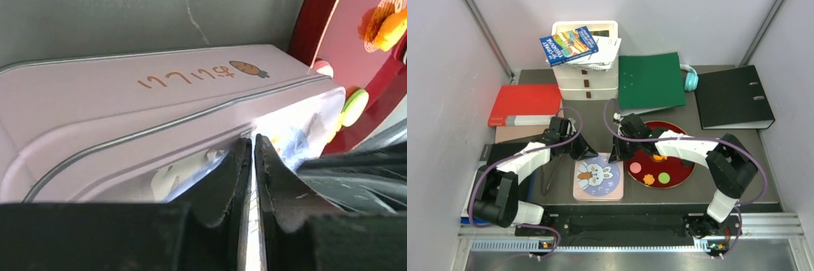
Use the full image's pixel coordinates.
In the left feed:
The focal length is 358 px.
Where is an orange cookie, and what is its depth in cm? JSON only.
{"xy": [388, 29], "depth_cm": 32.8}
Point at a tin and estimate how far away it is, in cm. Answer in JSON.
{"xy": [134, 107], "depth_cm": 13.0}
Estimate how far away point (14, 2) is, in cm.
12.0
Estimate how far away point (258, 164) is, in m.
0.121
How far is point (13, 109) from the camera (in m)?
0.114
